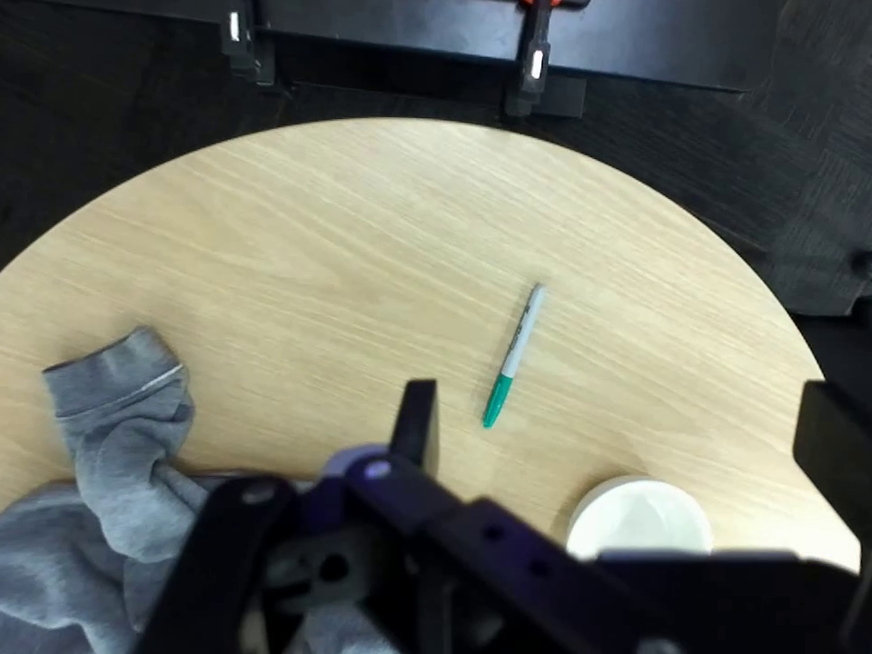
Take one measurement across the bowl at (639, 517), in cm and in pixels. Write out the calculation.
Actual span ≈ 12.1 cm
Edge pixels: (569, 520), (704, 511)
Apparent span = √((704 - 569)² + (520 - 511)²) = 135 px
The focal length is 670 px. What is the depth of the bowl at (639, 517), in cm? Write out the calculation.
Depth = focal length × actual span / apparent span = 670 × 12.1 / 135 = 60.1 cm
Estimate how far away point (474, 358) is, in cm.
58.8
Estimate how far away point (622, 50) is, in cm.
52.6
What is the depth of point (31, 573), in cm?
51.1
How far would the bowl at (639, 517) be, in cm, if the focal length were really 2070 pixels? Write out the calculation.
Depth = focal length × actual span / apparent span = 2070 × 12.1 / 135 = 185.5 cm
